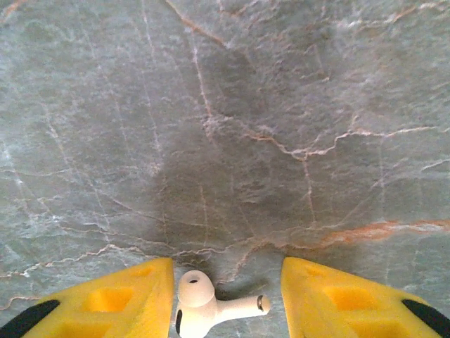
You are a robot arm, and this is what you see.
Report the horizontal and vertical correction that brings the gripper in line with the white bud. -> Left by 0.2 inches / down by 0.5 inches.
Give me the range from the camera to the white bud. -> 3.7 inches.
